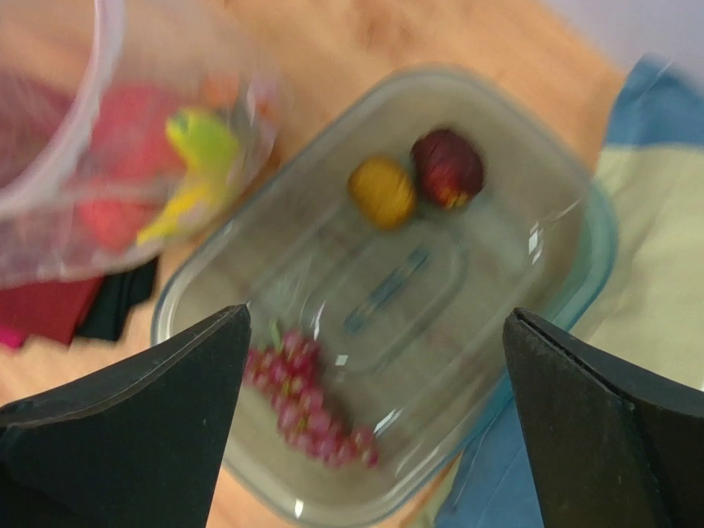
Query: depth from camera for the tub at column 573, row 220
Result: 40.3 cm
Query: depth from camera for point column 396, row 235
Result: 46.2 cm
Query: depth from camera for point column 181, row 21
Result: 51.2 cm
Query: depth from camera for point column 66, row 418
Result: 6.7 cm
